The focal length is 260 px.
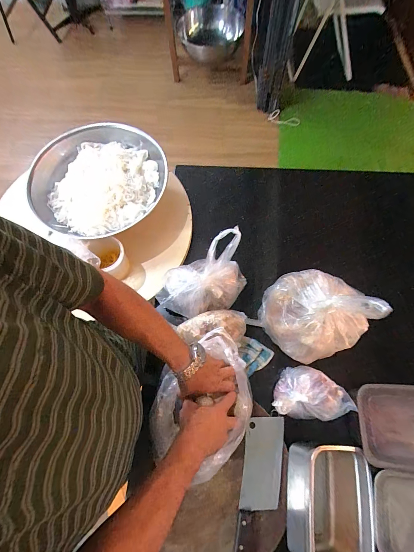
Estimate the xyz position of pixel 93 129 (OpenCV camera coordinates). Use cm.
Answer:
(-31.9, -41.0, 72.8)

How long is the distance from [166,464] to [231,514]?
250 mm

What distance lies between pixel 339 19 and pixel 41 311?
2.14m

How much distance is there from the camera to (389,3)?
159.2 centimetres

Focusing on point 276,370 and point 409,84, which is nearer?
point 276,370

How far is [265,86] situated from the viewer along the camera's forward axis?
173.6 centimetres

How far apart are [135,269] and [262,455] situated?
0.53 m

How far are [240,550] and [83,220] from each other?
0.79m

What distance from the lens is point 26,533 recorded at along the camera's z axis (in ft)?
0.67

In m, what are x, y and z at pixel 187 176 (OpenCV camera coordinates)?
(-0.065, -0.332, 0.864)

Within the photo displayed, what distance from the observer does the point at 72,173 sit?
0.70 meters

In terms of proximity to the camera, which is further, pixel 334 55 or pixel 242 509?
pixel 334 55

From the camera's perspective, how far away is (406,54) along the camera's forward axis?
5.723 ft

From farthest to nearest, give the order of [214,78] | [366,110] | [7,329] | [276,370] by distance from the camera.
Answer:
1. [366,110]
2. [214,78]
3. [276,370]
4. [7,329]

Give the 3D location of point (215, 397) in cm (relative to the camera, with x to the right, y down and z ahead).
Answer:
(1.9, 26.3, 56.0)

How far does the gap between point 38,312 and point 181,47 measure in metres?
1.84

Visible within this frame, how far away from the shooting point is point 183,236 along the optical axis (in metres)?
0.72

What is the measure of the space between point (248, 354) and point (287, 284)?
0.20 m

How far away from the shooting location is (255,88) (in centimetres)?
183.2

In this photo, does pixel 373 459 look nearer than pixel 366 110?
Yes

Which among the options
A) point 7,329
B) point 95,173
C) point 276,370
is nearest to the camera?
point 7,329

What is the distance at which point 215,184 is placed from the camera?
86.6 centimetres

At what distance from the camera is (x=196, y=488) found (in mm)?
543
